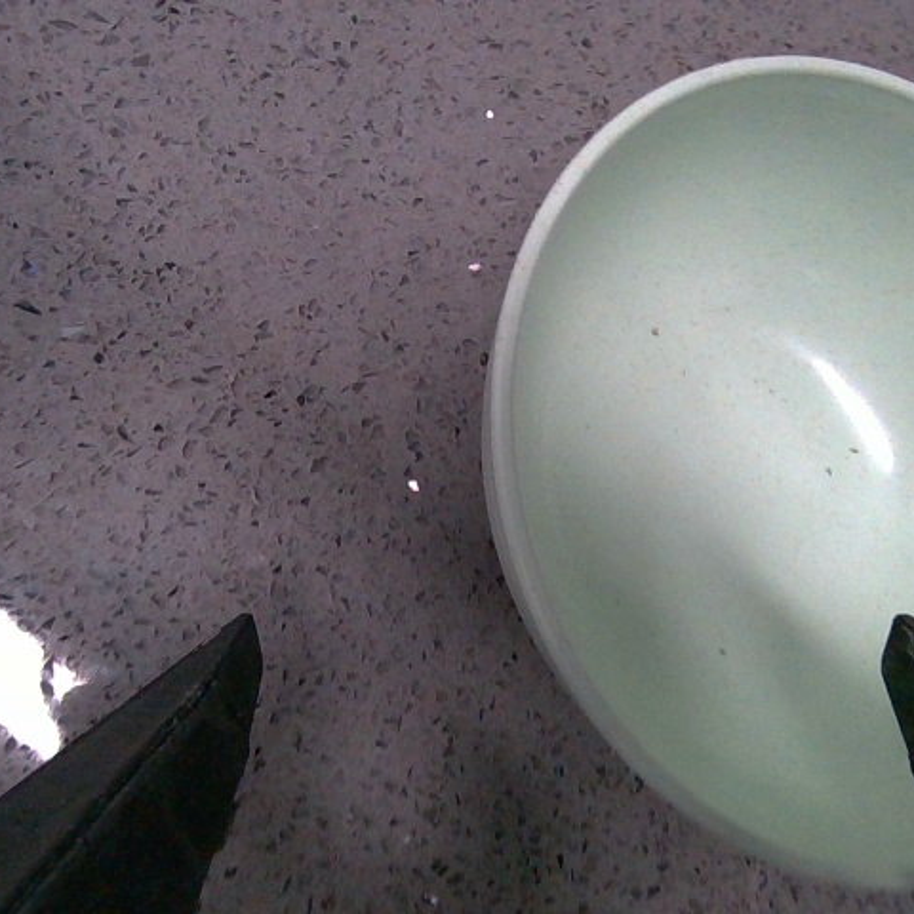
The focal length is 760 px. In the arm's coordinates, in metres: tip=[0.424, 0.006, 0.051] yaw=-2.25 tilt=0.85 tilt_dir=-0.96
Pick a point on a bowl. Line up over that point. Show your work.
Bowl: pixel (796, 376)
Going straight down, the gripper lands at: (555, 636)
Error right in the picture ≈ 0.074 m
Error up in the picture ≈ 0.062 m
Picture right, in the arm's axes = (cos(yaw), sin(yaw)) = (cos(-2.25), sin(-2.25)) = (-0.628, -0.778)
Picture up, in the arm's axes = (-sin(yaw), cos(yaw)) = (0.778, -0.628)
Move = error right · picture right + error up · picture up = 0.074 · (-0.628, -0.778) + 0.062 · (0.778, -0.628) = (0.002, -0.097) m
Target = tip + move = (0.424, 0.006) + (0.002, -0.097) = (0.426, -0.091) m
Distance to move = √(0.002² + (-0.097)²) = 0.097 m
Lined up to begin with (within 0.02 m)? 0.097 ≥ 0.02, so no
